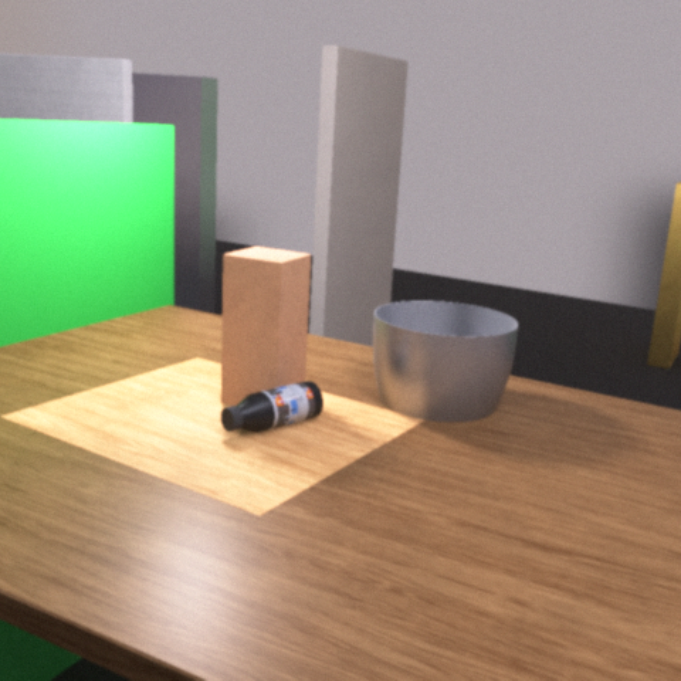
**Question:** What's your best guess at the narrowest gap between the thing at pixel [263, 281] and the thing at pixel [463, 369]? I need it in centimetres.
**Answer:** 9.3 centimeters

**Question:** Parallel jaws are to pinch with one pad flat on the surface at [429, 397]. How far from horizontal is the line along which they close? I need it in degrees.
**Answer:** 12°

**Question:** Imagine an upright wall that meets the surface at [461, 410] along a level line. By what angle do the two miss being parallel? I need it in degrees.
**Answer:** 16°

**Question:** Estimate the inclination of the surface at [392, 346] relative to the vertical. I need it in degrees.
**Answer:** 2°

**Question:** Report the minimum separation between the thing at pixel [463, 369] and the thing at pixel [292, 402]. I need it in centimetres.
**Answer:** 10.1 centimeters

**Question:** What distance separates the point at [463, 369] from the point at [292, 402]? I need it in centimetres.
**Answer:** 22.8 centimeters

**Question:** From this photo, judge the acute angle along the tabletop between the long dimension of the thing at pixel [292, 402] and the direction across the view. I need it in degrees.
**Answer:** 42°

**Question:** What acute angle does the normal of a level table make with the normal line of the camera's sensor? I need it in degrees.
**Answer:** 74°

